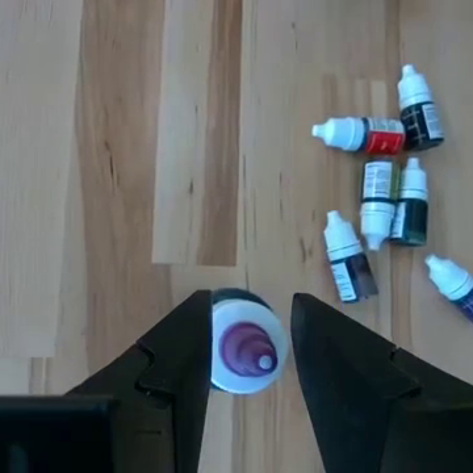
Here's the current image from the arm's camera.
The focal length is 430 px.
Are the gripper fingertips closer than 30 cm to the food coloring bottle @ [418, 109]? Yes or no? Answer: yes
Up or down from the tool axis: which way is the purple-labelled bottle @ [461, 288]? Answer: down
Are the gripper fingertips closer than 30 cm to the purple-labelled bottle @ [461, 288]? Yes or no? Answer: yes
